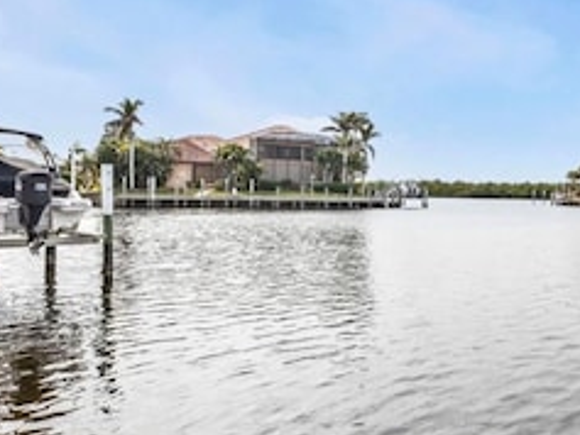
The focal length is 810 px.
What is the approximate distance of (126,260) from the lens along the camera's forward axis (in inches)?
1283

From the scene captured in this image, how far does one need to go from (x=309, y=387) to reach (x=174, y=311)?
7957 mm

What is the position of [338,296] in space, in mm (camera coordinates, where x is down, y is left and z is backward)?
(2210, -1473, -22900)

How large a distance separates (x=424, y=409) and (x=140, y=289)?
1402 centimetres

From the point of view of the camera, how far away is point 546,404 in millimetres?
11592

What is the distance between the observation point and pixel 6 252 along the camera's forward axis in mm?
34991

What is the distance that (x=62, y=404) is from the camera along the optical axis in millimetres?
12322

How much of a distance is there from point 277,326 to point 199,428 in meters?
7.37

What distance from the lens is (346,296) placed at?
22.9 metres

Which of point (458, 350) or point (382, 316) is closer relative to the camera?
point (458, 350)

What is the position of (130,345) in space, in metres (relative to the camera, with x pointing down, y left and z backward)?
(2.40, 2.89, -16.31)

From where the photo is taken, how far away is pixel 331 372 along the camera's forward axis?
1388 cm

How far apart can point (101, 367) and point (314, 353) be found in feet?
12.1

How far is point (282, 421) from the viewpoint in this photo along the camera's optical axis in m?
11.1

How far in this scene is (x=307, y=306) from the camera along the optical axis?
21099 mm

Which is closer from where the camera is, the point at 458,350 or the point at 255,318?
the point at 458,350

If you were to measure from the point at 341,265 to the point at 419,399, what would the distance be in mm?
19703

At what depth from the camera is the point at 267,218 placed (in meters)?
67.9

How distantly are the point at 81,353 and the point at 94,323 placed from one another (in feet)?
9.95

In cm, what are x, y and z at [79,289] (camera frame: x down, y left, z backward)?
(196, 568, -2417)
